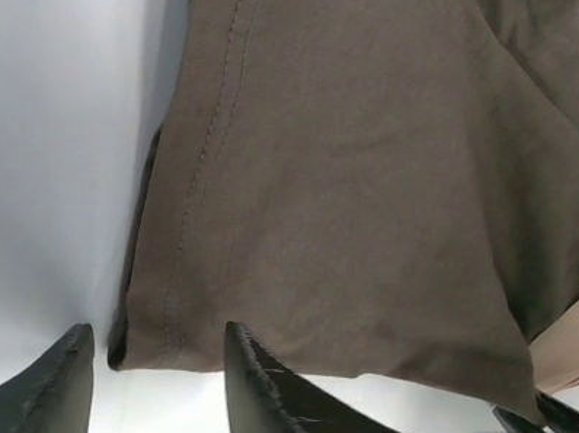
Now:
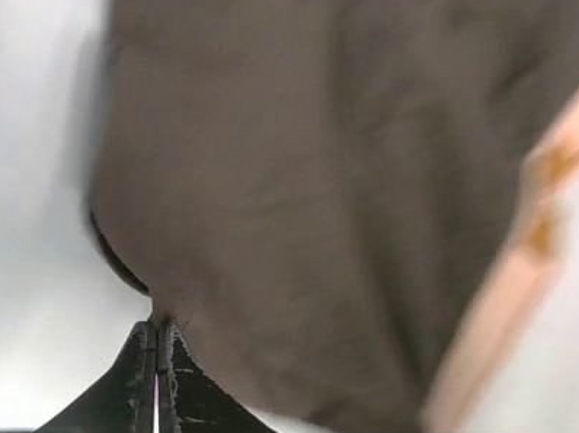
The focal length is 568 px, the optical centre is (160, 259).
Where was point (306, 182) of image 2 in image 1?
[421, 115]
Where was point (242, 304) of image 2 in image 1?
[326, 272]
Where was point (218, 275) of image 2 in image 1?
[300, 235]
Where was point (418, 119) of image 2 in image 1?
[576, 32]
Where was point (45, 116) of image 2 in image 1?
[82, 16]
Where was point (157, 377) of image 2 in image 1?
on the gripper
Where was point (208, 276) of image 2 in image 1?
[287, 237]
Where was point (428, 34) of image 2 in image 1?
out of view
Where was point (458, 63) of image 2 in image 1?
out of view
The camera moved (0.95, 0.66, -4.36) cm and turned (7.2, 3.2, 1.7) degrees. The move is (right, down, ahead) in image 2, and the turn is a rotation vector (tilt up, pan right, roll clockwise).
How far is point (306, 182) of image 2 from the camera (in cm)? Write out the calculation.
Same point in image 1: (421, 115)
Lens distortion: small
With the camera's turn undone = (421, 115) rotated by (-7.2, -3.2, -1.7) degrees = (375, 185)
Shift in x = 375 − 306 = 69 px
Pixels from centre = 375 − 160 = 215 px
Depth = (focal length × move right − pixels from centre × move ahead) ÷ shift = (568 × 0.95 − 215 × (-4.36)) ÷ 69 = (539.6 − (-937.4)) ÷ 69 = 1477 ÷ 69 = 21.4 cm
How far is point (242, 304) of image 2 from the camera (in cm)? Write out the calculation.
Same point in image 1: (326, 272)
Lens distortion: small
With the camera's turn undone = (326, 272) rotated by (-7.2, -3.2, -1.7) degrees = (295, 339)
Shift in x = 295 − 242 = 53 px
Pixels from centre = 295 − 160 = 135 px
Depth = (focal length × move right − pixels from centre × move ahead) ÷ shift = (568 × 0.95 − 135 × (-4.36)) ÷ 53 = (539.6 − (-588.6)) ÷ 53 = 1128.2 ÷ 53 = 21.3 cm
